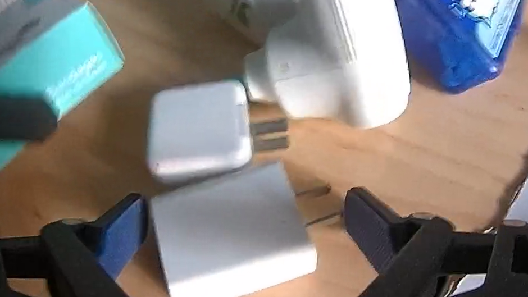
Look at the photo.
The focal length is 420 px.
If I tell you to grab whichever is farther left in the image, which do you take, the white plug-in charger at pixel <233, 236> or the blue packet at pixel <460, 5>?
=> The white plug-in charger
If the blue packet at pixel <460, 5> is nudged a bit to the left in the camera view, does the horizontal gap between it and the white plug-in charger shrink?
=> Yes
